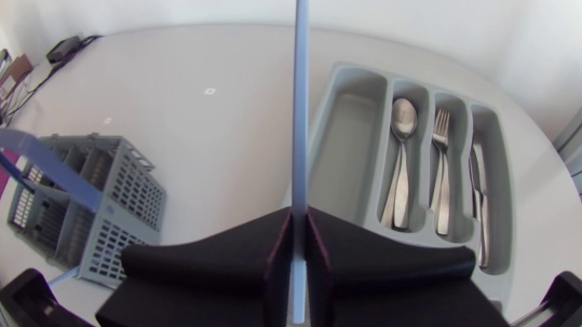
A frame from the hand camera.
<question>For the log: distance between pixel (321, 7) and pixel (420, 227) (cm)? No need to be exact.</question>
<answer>Looks like 50 centimeters.</answer>
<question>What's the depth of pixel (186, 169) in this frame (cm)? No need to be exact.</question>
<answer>Depth: 32 centimeters.</answer>
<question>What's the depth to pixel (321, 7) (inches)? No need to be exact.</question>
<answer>Maybe 19 inches.</answer>
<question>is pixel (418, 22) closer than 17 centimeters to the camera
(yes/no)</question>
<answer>No.</answer>
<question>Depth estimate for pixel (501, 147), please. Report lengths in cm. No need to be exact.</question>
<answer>Maybe 26 centimeters.</answer>
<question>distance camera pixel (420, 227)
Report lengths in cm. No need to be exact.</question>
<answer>Its depth is about 22 centimeters.</answer>
